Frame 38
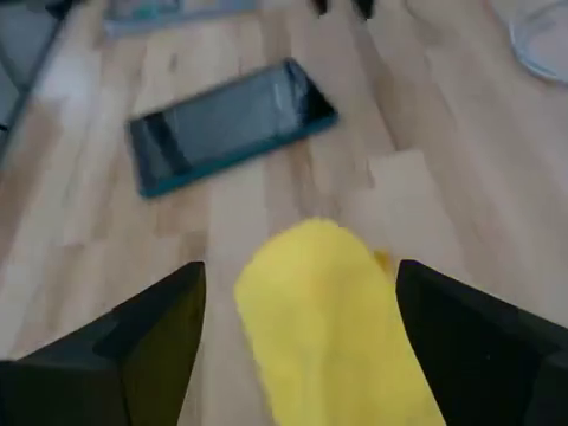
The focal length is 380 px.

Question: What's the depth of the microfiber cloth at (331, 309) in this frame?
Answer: 22.3 cm

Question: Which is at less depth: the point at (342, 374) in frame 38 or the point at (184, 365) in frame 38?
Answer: the point at (184, 365) in frame 38

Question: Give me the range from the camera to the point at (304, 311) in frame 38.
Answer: 22.2 cm

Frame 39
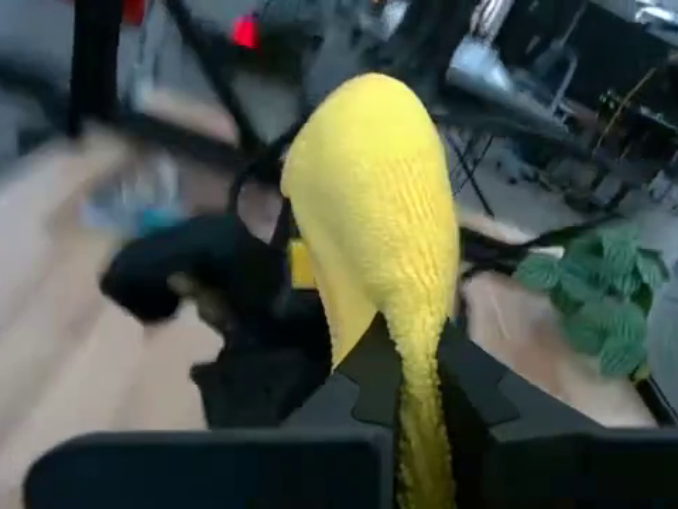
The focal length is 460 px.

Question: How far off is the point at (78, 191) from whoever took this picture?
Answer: 42.4 cm

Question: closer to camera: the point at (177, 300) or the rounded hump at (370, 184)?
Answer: the rounded hump at (370, 184)

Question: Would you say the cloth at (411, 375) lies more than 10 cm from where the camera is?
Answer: no

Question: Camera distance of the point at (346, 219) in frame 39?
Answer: 10.3 cm

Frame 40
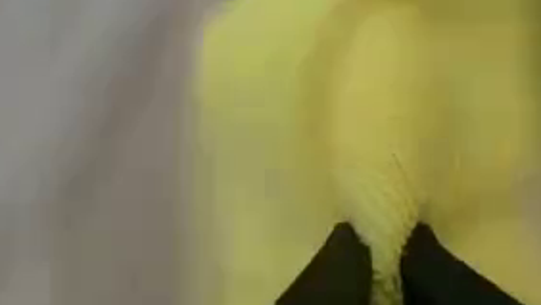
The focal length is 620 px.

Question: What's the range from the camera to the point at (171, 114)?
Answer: 24.3 cm

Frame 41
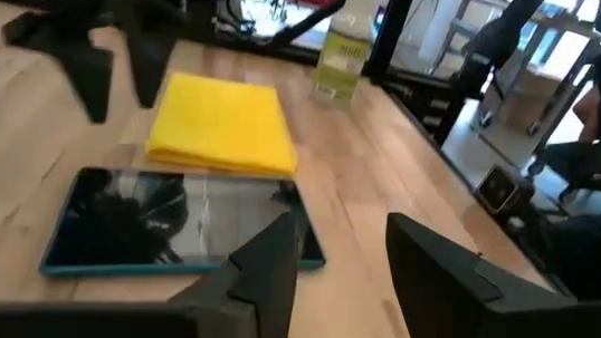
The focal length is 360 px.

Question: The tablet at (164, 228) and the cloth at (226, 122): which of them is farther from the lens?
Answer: the cloth

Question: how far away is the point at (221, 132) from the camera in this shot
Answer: 41.0 cm

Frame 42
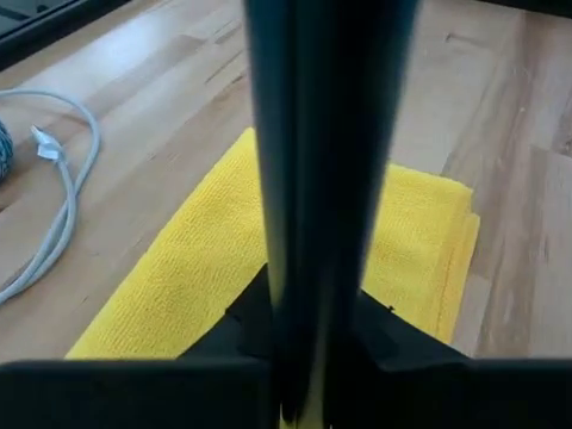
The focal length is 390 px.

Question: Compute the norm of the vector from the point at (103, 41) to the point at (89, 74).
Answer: 5.3 cm

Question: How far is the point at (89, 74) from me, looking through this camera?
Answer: 30.4 cm

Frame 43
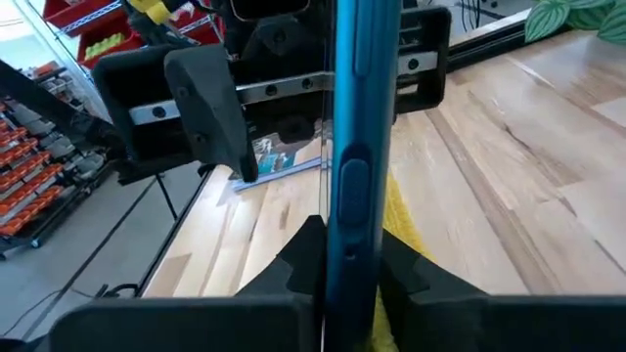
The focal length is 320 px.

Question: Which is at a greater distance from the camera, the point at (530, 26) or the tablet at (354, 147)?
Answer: the point at (530, 26)

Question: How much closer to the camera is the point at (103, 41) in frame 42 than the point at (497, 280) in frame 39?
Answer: 27.8 cm

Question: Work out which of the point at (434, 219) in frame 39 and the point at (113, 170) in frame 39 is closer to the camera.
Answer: the point at (434, 219) in frame 39

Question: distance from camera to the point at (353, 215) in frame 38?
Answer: 28.9 cm

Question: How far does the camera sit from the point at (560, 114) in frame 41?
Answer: 230.7 cm

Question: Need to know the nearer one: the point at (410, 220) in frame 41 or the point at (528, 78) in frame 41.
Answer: the point at (410, 220) in frame 41

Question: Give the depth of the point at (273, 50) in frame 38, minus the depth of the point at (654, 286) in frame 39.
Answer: -10.8 cm

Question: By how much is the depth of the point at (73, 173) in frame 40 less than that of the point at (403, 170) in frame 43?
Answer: 14.6 cm

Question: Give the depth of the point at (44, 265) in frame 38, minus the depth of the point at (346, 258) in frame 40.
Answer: 21.4 cm

